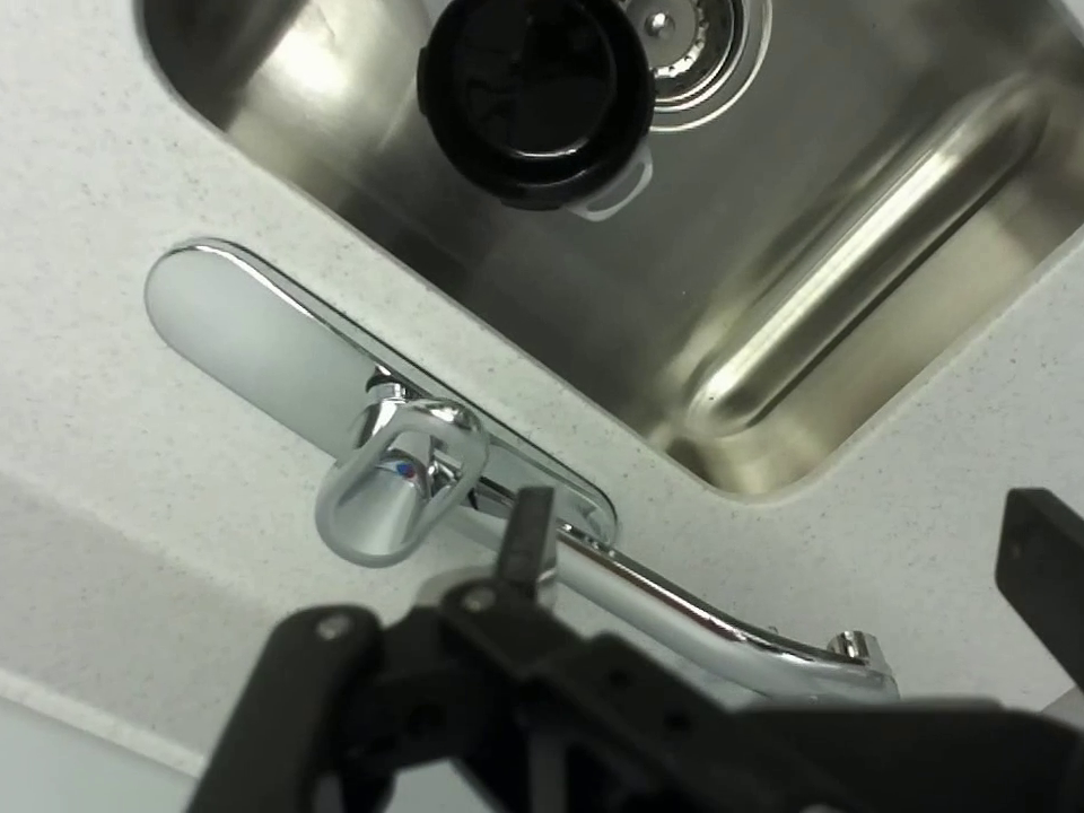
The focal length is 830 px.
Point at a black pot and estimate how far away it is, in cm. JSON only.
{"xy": [536, 89], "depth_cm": 42.0}
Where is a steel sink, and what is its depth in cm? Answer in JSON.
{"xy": [792, 204], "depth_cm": 52.4}
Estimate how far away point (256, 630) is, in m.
0.43
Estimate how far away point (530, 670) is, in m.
0.09
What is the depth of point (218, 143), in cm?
34.2
